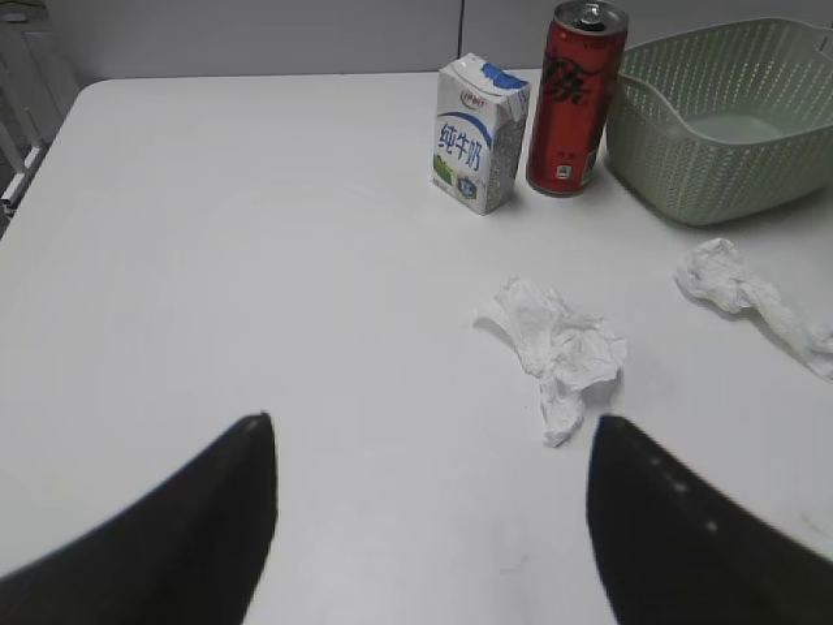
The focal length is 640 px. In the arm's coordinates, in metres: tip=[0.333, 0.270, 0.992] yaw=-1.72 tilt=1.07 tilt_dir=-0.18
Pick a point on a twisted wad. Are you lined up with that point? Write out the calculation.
Twisted wad: pixel (747, 292)
Where the gripper would land if lowered vertically: below the image
Offset right in the image ≈ 0.238 m
Offset up in the image ≈ 0.244 m
Image right, in the arm's axes = (cos(yaw), sin(yaw)) = (cos(-1.72), sin(-1.72)) = (-0.149, -0.989)
Image up, in the arm's axes = (-sin(yaw), cos(yaw)) = (0.989, -0.149)
Move = offset right × image right + offset up × image up = 0.238 × (-0.149, -0.989) + 0.244 × (0.989, -0.149) = (0.206, -0.272) m
New position = tip + move = (0.333, 0.270) + (0.206, -0.272) = (0.539, -0.002) m
Distance to move = √(0.206² + (-0.272)²) = 0.341 m
Lined up (within 0.02 m)? 0.341 ≥ 0.02, so no
